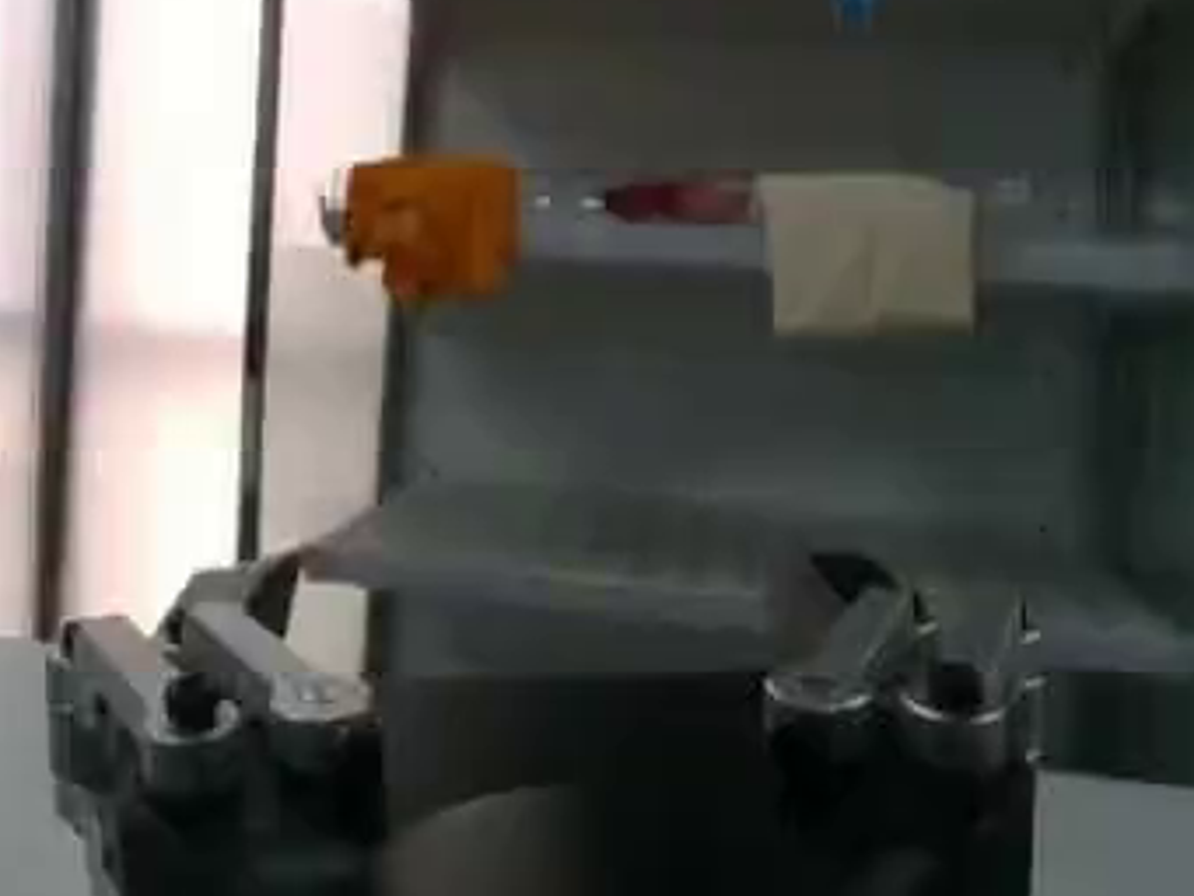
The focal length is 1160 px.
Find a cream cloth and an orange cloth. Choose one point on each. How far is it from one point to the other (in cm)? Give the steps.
Cream cloth: at (870, 232), depth ≈ 112.3 cm
Orange cloth: at (428, 201), depth ≈ 119.4 cm
Offset across the image ≈ 43.3 cm
Depth offset = 119.4 - 112.3 = 7.1 cm
Straight-line distance = √(offset across the image² + depth offset²) = √(43.3² + 7.1²) = 43.9 cm
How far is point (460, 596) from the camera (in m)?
1.195
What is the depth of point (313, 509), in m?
1.855
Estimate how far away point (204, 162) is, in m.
1.914
